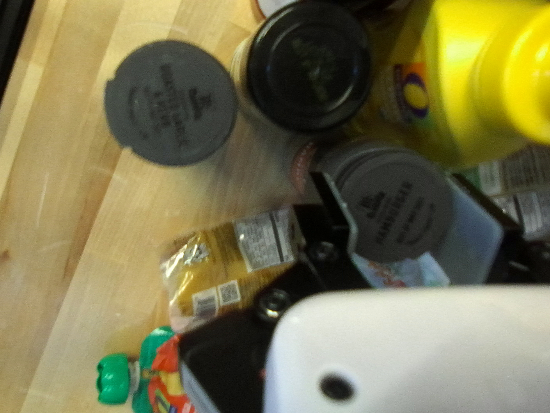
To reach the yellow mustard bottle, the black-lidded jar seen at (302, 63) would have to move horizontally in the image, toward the right.
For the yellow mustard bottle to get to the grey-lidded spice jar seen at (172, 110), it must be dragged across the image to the left.
